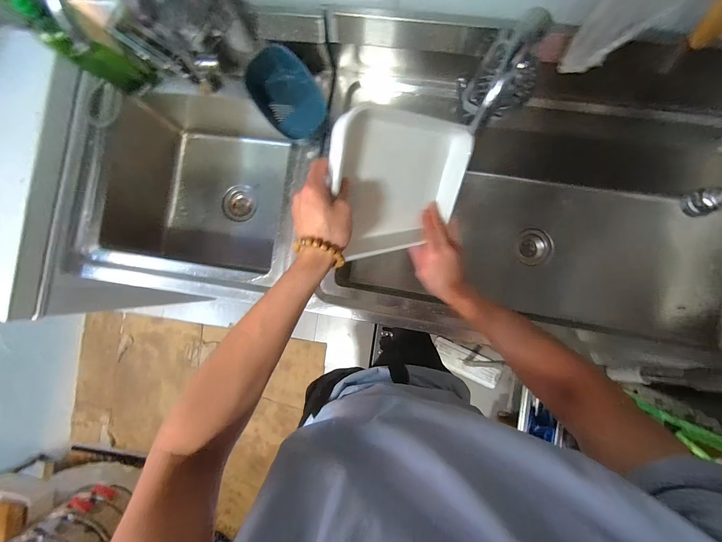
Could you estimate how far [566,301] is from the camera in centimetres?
132.0

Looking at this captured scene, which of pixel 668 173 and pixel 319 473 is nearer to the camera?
pixel 319 473

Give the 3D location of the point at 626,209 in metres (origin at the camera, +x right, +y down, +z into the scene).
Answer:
(0.871, -0.200, 1.003)

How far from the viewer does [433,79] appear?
73.0cm

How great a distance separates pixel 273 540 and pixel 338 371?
0.731 meters

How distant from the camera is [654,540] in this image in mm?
158

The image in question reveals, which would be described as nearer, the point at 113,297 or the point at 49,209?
the point at 49,209

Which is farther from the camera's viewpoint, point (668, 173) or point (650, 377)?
point (668, 173)

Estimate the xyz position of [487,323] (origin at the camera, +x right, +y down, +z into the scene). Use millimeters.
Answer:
(197, 83, 475)

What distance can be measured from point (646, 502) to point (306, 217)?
0.354 m

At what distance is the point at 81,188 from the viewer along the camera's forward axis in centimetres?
79.8

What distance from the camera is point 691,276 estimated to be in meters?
0.879

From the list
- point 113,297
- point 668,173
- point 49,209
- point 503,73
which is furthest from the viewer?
point 113,297

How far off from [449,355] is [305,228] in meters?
1.289

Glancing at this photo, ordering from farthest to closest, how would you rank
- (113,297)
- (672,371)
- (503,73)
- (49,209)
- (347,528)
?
(113,297) → (49,209) → (672,371) → (503,73) → (347,528)

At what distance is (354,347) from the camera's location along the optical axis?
152.3 cm

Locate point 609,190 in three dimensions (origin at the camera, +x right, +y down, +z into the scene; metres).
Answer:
(0.845, -0.273, 1.039)

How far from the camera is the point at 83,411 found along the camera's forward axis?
1711mm

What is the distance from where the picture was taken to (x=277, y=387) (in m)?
1.532

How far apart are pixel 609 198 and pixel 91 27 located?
1.489 meters

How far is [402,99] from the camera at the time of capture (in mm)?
767

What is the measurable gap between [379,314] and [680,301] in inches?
35.96

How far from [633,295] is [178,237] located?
1570 mm
